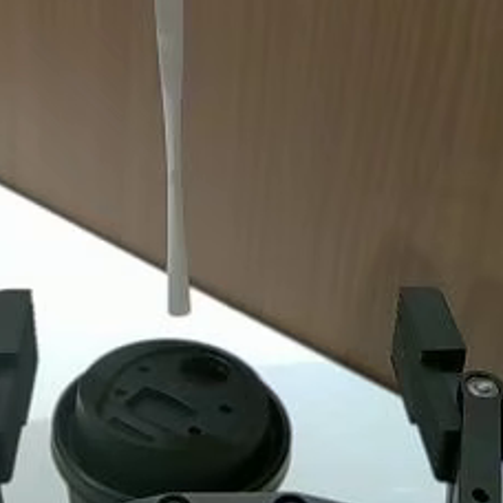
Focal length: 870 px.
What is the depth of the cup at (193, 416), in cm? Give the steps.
Actual size ≈ 8.8 cm
Edge pixels: (53, 431), (284, 407)
Size in pixels = sqrt((284 - 53)^2 + (431 - 407)^2) = 232 px
Distance from the camera = focal length * actual size / size in pixels = 870 * 8.8 / 232 = 33.0 cm
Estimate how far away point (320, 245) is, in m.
0.521
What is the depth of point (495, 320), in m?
0.451
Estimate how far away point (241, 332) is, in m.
0.560
